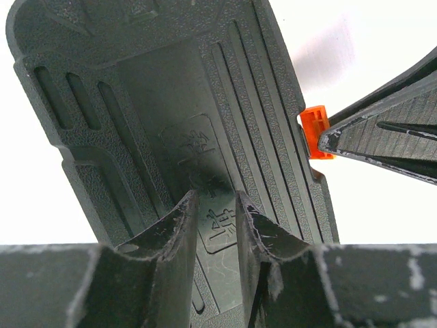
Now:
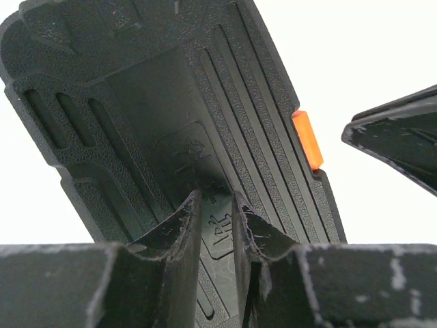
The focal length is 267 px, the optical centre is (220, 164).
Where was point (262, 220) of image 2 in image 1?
on the gripper
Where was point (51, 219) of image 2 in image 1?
[73, 198]
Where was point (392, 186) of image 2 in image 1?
[402, 184]
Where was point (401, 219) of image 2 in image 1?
[410, 216]
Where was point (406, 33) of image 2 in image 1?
[424, 35]
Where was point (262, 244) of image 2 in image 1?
on the gripper
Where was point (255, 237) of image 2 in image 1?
on the gripper
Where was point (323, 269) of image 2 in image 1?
on the gripper
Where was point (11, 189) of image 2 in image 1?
[36, 166]
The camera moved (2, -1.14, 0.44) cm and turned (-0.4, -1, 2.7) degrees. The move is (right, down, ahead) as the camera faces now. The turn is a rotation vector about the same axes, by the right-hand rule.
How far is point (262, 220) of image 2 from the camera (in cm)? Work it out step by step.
Match in image 1: it moves with the camera, so can't triangulate
Depth: about 10.0 cm
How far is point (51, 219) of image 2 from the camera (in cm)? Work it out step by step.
Match in image 1: (73, 198)
Lens distortion: small
Corrected for the turn = (73, 198) rotated by (0.4, 1, -2.7) degrees = (81, 203)
Parallax in x = 81 - 51 = 30 px
Pixels from centre = 81 - 220 = -139 px
Depth = (focal length * move right - pixels from centre * move ahead) / parallax = (267 * 2 - (-139) * 0.44) / 30 = (534 - (-61.16)) / 30 = 595.16 / 30 = 19.8 cm
